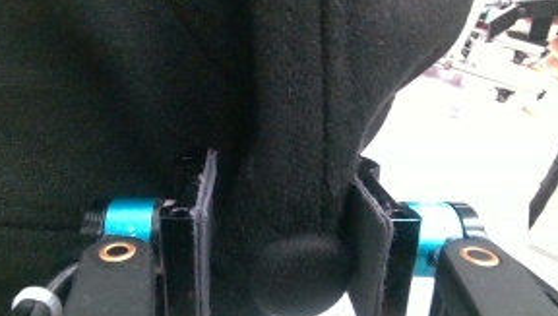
Checking: how far is the spot at <512, 183> from my camera right now?
=> 663mm
Say the depth of the spot at <467, 136>.
=> 745mm
Which has the lower depth value, the spot at <524, 200> or the spot at <485, 130>?
=> The spot at <524, 200>
Estimate the true distance between the spot at <467, 136> and the spot at <504, 94>.
=> 1764mm
What's the distance from my viewpoint to the spot at <504, 177>?
=> 672mm
The spot at <462, 159> or the spot at <504, 94>: which one is farther away from the camera?
=> The spot at <504, 94>
What is the Euclidean distance between the spot at <504, 177> and the spot at <462, 159>?
=> 63mm
From the spot at <524, 200>, how far is the spot at <485, 130>?
=> 171mm
